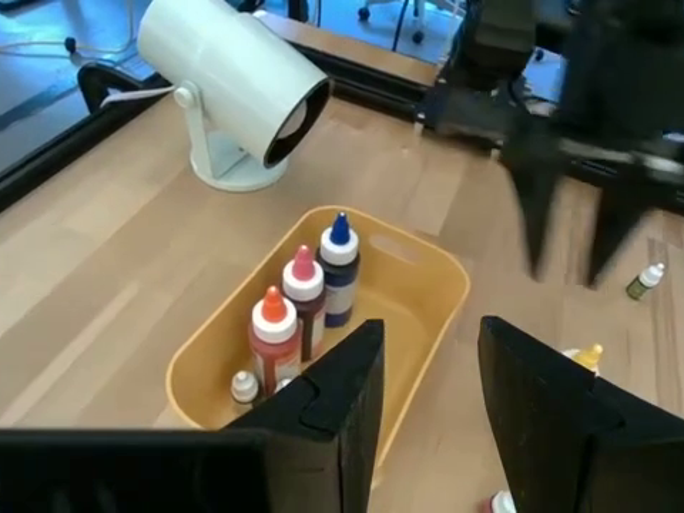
- L/R of the large white cylinder @ 210,47 w.r.t. gripper: left
- the orange tray @ 412,278 z distance from camera: 40.1 cm
- up/down move to align with the large white cylinder @ 210,47 (tool frame): up 9.3 cm
